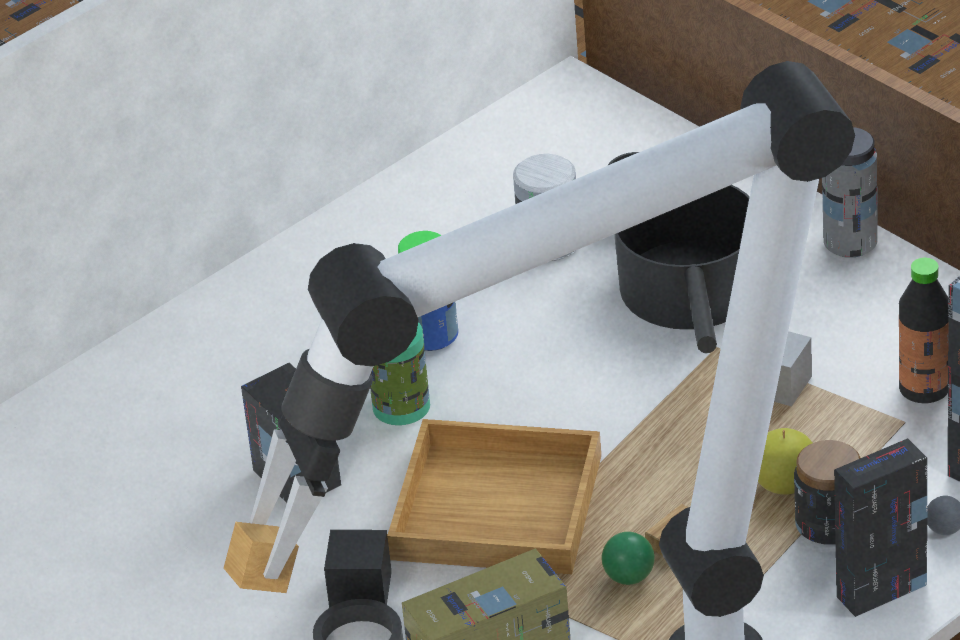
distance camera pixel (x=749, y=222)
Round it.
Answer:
12 ft
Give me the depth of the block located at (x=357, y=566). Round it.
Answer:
13 ft
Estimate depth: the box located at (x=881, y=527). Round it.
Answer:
13 ft
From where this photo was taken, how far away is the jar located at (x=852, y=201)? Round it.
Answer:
15 ft
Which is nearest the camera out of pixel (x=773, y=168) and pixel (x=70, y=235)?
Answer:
Pixel (x=773, y=168)
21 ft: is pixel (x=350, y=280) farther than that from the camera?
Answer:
No
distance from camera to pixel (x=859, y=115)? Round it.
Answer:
15 ft
